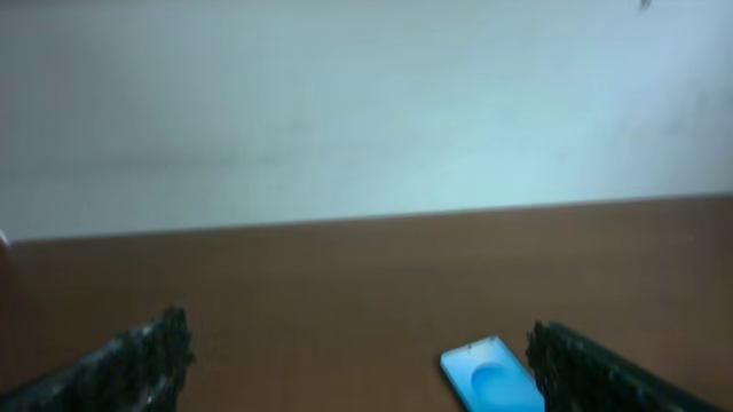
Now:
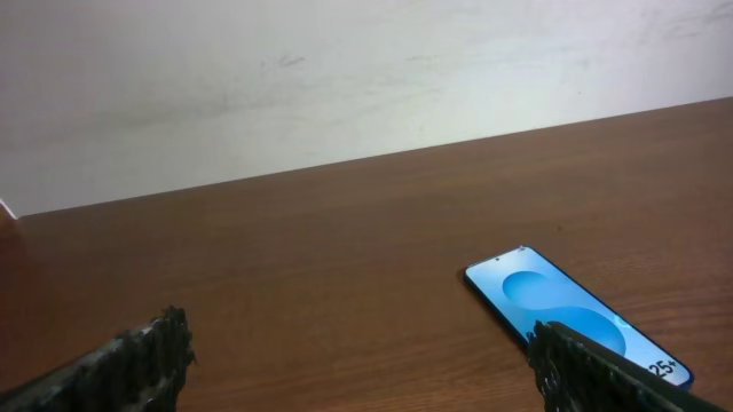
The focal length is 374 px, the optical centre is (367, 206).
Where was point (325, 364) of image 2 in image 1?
out of view
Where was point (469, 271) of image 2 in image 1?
[443, 357]
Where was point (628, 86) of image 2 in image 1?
[603, 175]
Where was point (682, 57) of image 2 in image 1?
[651, 156]
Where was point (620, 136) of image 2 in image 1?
[592, 224]
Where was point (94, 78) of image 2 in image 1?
[109, 122]
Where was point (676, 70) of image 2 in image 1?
[645, 166]
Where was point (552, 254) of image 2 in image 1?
[520, 347]
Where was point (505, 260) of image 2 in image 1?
[476, 349]
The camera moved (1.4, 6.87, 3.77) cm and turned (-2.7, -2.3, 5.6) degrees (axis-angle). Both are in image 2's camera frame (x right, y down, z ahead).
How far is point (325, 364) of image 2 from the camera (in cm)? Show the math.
In image 1: out of view, so can't triangulate
Estimated depth ≈ 28.9 cm
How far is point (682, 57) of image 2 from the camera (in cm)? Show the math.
In image 1: (651, 156)
Lens distortion: small
With the camera's turn undone = (651, 156) rotated by (2.7, 2.3, -5.6) degrees = (671, 107)
Parallax in y = 107 − 57 = 50 px
Pixels from centre = 107 − 206 = -99 px
Depth = (focal length × move down − pixels from centre × move ahead) / parallax = (374 × 6.87 − (-99) × 3.77) / 50 = (2569.38 − (-373.23)) / 50 = 2942.61 / 50 = 58.9 cm
